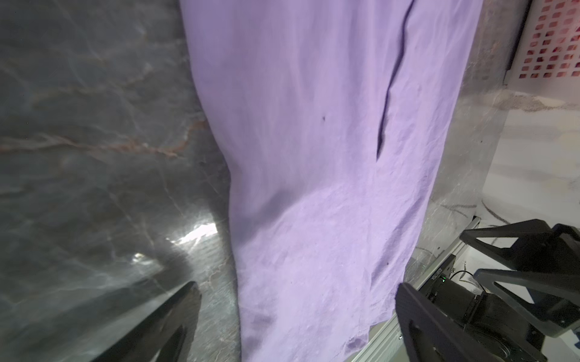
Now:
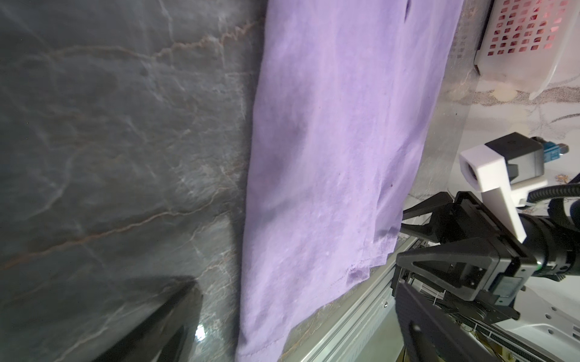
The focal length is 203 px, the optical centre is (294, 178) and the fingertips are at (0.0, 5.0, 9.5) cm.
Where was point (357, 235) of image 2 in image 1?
[350, 319]
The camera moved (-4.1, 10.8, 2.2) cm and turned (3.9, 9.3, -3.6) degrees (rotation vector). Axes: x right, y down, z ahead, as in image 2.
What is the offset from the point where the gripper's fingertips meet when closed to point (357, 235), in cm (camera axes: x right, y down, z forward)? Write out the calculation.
Same point in image 1: (350, 319)
Lens distortion: small
Corrected for the turn = (350, 319) rotated by (-3.9, -9.3, 3.6) degrees = (308, 338)
Disparity in y = 338 - 235 = 103 px
Pixels from centre = 338 - 178 = 160 px
Depth = (focal length * move down - pixels from centre * move ahead) / disparity = (203 * 10.8 - 160 * 2.2) / 103 = (2192.4 - 352) / 103 = 1840.4 / 103 = 17.9 cm
Right of the camera ≈ 5.6 cm
Down from the camera ≈ 4.7 cm
From the fingertips = (right, down, depth) - fingertips = (5.6, 4.7, 17.9) - (0.0, 5.0, 9.5) = (5.6, -0.3, 8.4) cm
Would closing now pinch that exact spot? no
